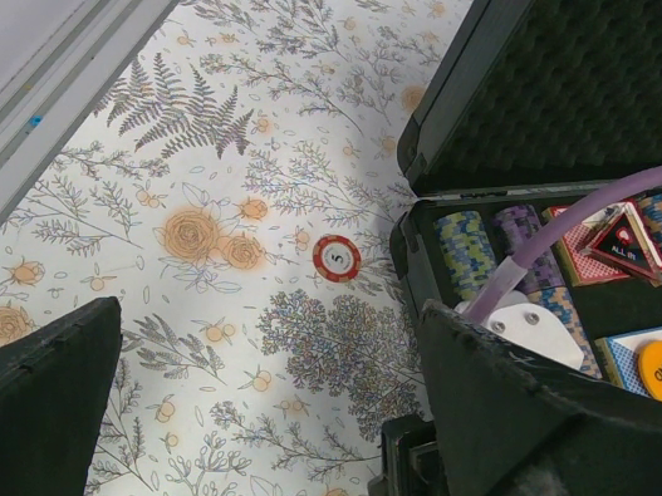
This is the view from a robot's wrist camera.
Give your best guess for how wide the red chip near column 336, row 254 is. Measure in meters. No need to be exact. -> approx. 0.04 meters
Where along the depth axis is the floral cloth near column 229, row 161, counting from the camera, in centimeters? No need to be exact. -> approx. 44 centimeters
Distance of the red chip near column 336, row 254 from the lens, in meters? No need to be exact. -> approx. 0.43 meters
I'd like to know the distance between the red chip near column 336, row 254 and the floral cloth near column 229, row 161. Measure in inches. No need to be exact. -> approx. 5 inches
